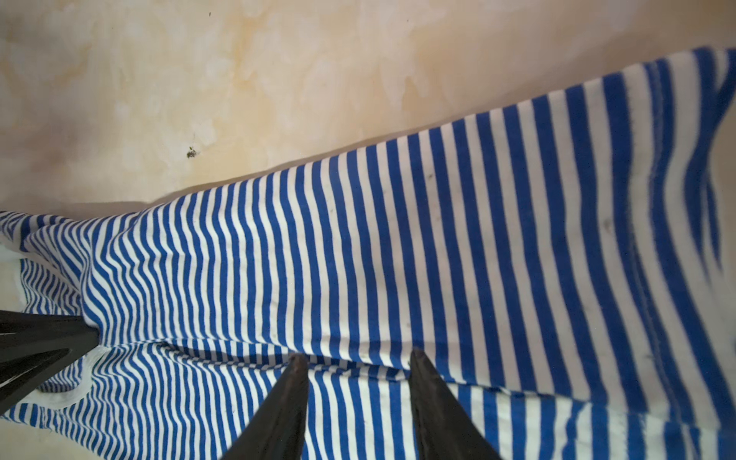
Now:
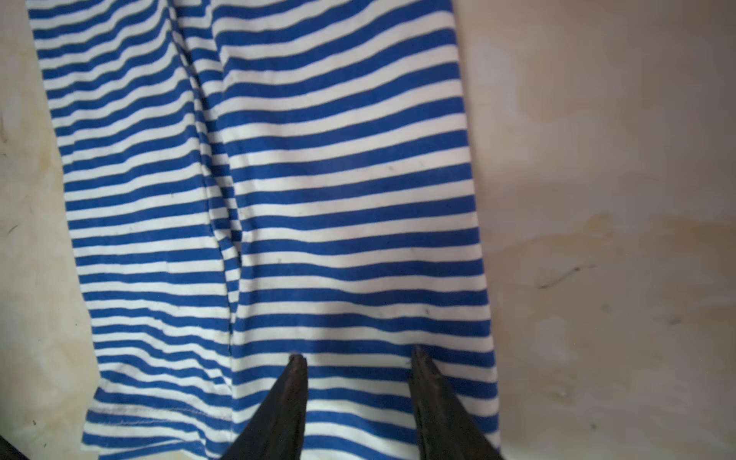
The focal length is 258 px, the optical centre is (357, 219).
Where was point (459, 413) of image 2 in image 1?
on the gripper
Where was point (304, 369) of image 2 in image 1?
on the gripper
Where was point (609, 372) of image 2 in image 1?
out of view
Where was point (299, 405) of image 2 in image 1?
on the gripper
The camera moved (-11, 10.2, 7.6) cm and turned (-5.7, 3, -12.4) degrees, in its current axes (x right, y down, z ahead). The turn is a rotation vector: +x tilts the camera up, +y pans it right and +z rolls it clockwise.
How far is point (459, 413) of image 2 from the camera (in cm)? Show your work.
Same point in image 1: it moves with the camera, so can't triangulate
Depth by eye ≈ 6.5 cm
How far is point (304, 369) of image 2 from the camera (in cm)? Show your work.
Same point in image 1: it moves with the camera, so can't triangulate
Depth by eye ≈ 9.0 cm
